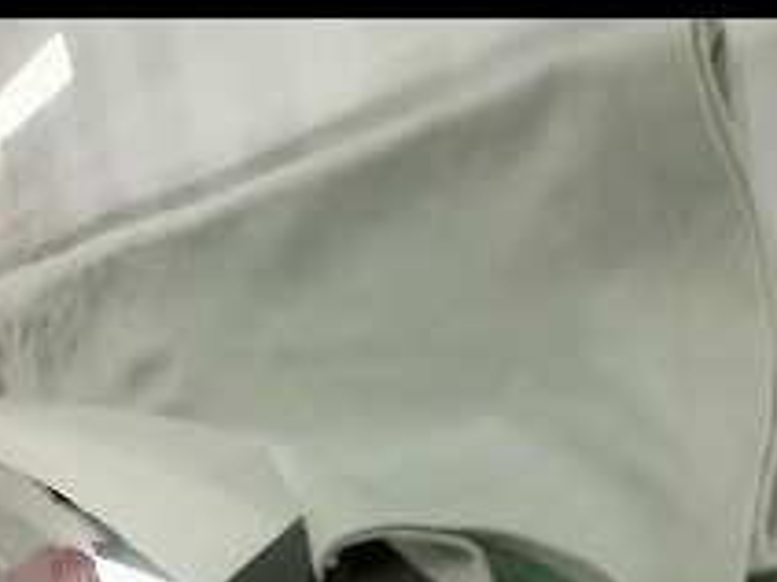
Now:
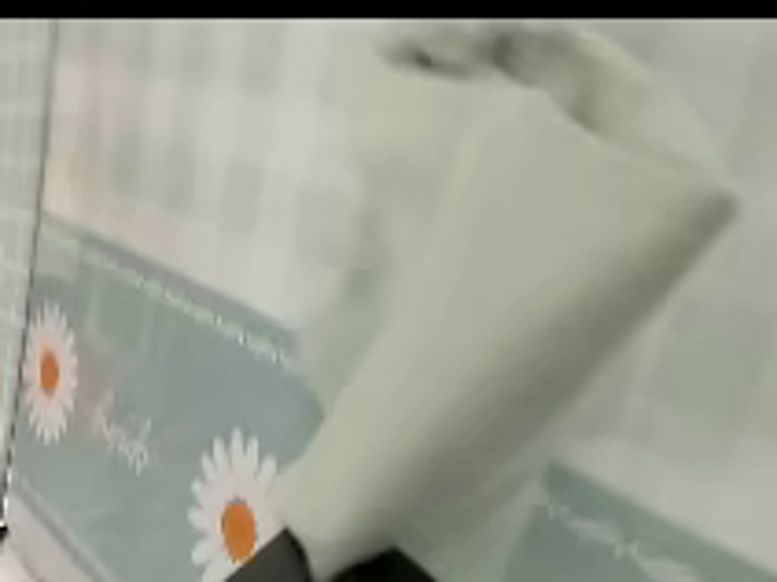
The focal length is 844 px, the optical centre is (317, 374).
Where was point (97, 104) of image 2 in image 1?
out of view
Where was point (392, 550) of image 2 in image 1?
on the gripper
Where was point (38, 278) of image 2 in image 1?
out of view
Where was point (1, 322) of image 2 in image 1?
out of view
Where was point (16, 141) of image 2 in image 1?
out of view
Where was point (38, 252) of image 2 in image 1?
out of view
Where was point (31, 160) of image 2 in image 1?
out of view
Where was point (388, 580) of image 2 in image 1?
on the gripper
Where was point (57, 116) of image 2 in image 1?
out of view
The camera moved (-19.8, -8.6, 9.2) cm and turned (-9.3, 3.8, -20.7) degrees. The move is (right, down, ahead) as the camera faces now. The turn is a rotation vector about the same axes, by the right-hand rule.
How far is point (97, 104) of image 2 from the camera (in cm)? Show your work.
Same point in image 1: out of view, so can't triangulate
Estimated depth ≈ 69.9 cm
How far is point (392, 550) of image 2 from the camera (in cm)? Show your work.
Same point in image 1: it moves with the camera, so can't triangulate
Estimated depth ≈ 17.0 cm
